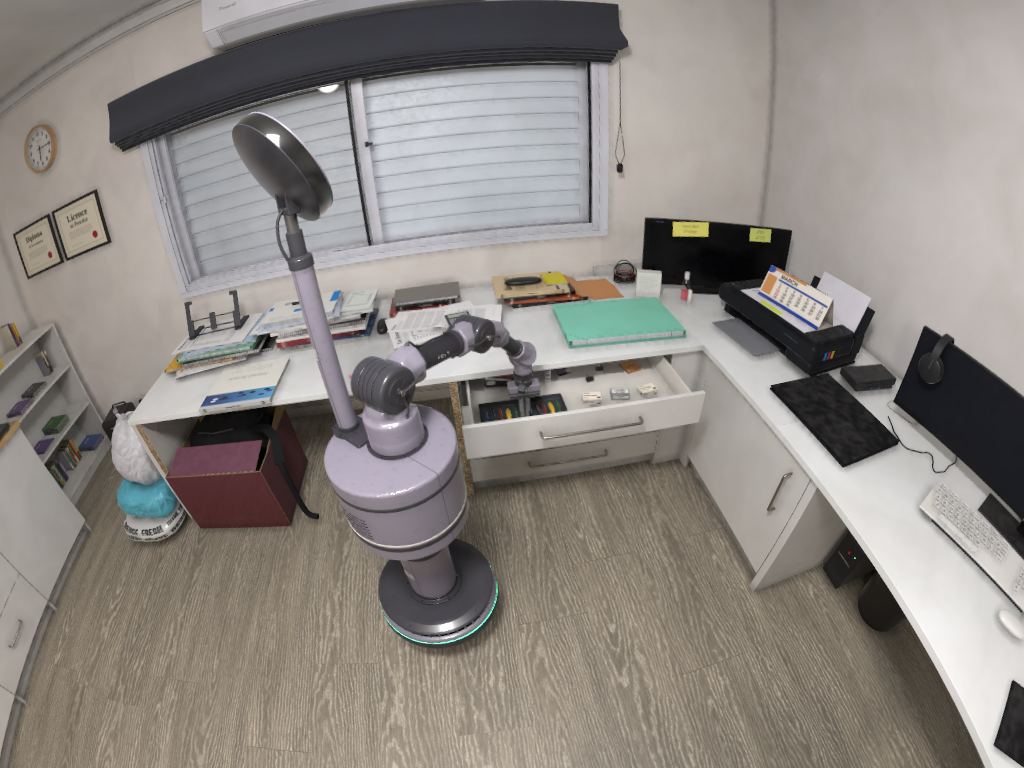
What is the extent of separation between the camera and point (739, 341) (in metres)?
1.800

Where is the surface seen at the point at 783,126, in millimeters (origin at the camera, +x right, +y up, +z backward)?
(1531, 1452, -1947)

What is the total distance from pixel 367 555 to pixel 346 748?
870mm

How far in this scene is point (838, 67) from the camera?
4.586ft

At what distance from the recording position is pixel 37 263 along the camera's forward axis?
5.556 feet

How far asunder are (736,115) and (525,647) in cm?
280.7

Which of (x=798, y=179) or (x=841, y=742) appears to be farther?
(x=798, y=179)

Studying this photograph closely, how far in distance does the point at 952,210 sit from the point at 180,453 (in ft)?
11.735

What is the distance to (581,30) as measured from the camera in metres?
1.623

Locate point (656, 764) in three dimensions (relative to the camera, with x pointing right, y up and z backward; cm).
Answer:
(47.2, -124.2, -105.9)

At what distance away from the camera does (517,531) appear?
1.938 meters

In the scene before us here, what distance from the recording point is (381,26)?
150.8cm

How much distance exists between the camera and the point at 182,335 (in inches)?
88.25

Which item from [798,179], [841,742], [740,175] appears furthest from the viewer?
[740,175]

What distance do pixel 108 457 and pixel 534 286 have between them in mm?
3246

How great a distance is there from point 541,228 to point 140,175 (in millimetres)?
2255

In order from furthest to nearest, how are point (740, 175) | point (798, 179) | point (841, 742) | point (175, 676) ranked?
point (740, 175)
point (798, 179)
point (175, 676)
point (841, 742)

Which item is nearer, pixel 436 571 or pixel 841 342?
pixel 436 571

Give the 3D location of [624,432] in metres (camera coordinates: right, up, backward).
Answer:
(0.415, -0.179, -1.632)

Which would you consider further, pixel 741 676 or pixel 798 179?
pixel 798 179

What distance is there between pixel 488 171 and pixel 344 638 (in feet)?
7.384

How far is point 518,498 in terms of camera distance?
2.097 metres

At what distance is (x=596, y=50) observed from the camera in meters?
1.694
